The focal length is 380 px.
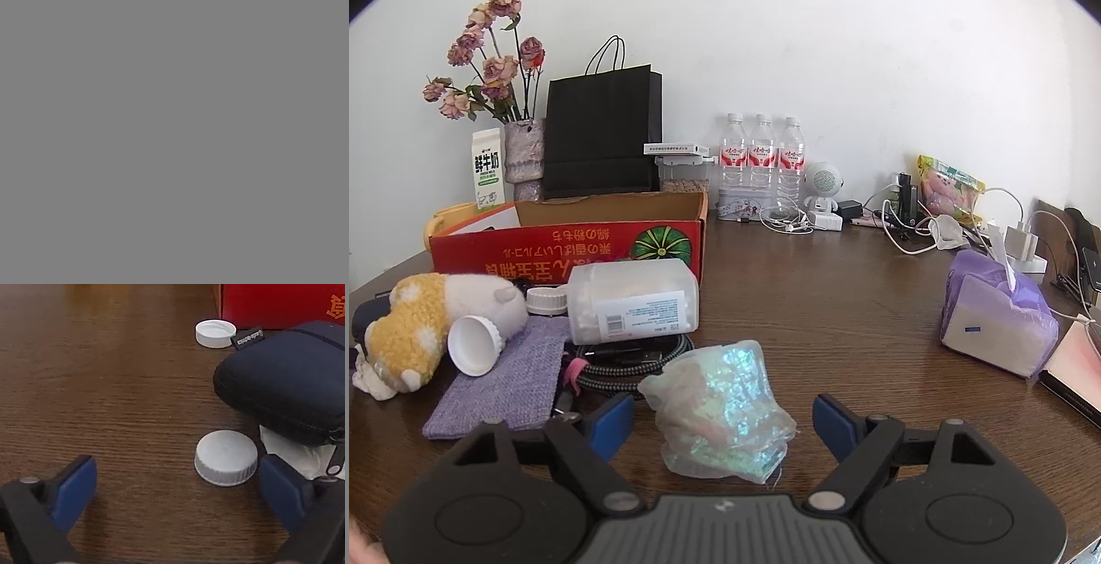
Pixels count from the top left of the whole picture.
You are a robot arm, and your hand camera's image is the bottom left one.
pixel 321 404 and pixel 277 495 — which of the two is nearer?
pixel 277 495

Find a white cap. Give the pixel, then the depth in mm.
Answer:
(225, 457), 173 mm

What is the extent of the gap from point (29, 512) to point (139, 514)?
0.081m

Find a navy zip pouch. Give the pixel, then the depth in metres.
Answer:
(303, 380), 0.156 metres

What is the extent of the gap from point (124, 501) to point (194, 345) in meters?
0.145

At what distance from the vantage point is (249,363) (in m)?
0.165

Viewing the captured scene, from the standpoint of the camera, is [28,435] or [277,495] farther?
[28,435]

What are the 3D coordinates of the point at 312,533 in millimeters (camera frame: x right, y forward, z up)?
(30, 76, -25)

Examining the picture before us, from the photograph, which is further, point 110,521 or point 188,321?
point 188,321

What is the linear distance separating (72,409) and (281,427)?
0.122 meters

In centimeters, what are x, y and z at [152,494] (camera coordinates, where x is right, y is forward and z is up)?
(-0.9, 16.9, -3.2)

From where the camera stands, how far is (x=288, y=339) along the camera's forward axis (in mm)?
191

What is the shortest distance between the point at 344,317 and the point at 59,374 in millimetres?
224

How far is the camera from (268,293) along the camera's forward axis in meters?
0.267

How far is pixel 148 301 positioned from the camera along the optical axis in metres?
0.343

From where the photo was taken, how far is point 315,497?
0.101 m

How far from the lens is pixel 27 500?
0.091 m

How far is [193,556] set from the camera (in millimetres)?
145

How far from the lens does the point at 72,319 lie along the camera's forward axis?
1.035 feet
